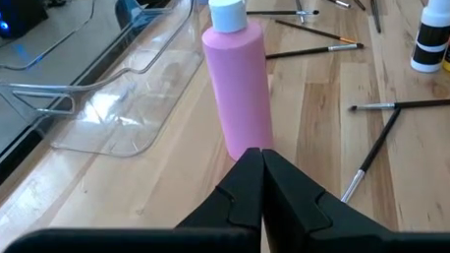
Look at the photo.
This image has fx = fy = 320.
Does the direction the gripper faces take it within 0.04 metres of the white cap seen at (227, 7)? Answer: No
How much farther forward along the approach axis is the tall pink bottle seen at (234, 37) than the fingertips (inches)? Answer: 6.0 inches
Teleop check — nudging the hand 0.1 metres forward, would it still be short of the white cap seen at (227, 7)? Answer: Yes
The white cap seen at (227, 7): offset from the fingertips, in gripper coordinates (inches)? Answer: Left 0.6 inches, then up 1.9 inches, then forward 5.8 inches
